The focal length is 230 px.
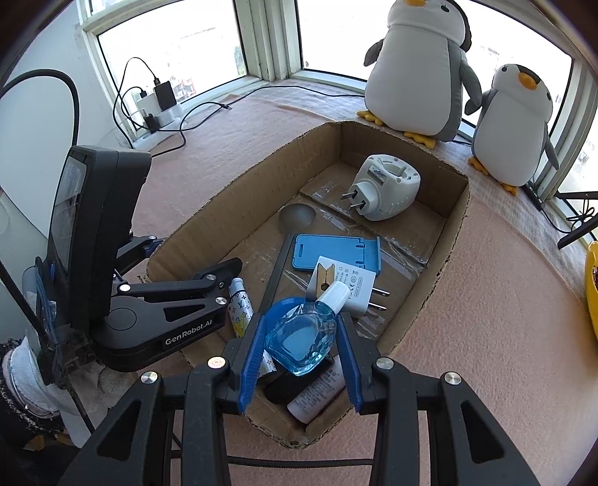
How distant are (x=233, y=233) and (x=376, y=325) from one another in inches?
5.96

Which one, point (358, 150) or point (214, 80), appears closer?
point (358, 150)

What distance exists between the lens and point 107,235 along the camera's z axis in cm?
6.9

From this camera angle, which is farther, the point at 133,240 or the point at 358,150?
the point at 358,150

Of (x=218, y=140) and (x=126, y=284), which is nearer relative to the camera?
(x=126, y=284)

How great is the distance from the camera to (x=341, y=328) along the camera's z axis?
0.10m

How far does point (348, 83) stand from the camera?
0.43 metres

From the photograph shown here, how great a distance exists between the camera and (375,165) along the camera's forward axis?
0.602 ft

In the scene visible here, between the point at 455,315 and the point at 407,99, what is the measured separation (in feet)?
1.04

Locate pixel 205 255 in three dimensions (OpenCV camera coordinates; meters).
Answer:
(-0.086, -0.005, 0.197)

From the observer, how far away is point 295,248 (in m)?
0.21

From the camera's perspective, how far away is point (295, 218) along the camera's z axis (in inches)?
8.96

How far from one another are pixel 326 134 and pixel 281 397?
0.848 feet

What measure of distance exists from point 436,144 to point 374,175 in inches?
9.56

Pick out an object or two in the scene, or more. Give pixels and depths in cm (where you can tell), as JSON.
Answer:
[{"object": "patterned tube", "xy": [239, 307], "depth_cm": 17.0}, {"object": "blue bottle", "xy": [302, 338], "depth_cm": 10.9}, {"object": "cardboard box", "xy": [441, 248]}, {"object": "white charger", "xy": [351, 287]}, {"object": "blue stand", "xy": [336, 252], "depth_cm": 20.4}, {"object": "white labelled tube", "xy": [317, 390], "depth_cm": 13.2}]

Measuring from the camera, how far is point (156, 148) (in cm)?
37.0

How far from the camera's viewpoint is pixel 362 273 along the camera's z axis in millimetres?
170

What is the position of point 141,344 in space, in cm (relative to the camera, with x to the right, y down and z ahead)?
(-7.4, 3.9, 8.4)
